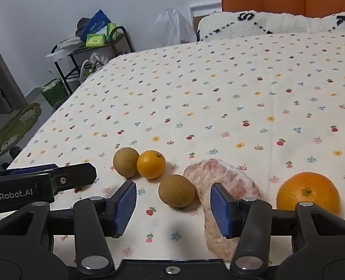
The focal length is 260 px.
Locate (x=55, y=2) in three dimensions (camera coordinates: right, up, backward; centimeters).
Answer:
(-95.3, 109.0, -175.5)

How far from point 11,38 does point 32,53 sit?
309 mm

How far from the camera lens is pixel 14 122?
224.1 cm

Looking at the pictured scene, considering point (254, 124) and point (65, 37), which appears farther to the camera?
point (65, 37)

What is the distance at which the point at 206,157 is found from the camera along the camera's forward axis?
0.761 ft

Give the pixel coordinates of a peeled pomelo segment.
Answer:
(221, 177)

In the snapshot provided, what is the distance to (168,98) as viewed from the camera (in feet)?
1.081

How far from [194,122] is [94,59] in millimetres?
1675

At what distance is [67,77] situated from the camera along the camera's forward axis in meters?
2.078

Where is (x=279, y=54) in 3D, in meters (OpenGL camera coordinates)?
(0.153, 0.122, -0.340)

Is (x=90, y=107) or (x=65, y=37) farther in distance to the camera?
(x=65, y=37)

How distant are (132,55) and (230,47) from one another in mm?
198

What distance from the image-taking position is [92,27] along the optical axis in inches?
66.57

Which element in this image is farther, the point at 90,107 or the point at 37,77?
the point at 37,77

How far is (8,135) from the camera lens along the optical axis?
2.082m

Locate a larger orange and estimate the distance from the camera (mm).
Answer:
(308, 192), 138 mm

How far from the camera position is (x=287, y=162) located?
19.9cm

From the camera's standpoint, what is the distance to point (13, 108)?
247.4cm

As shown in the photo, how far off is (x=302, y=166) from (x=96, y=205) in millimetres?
163
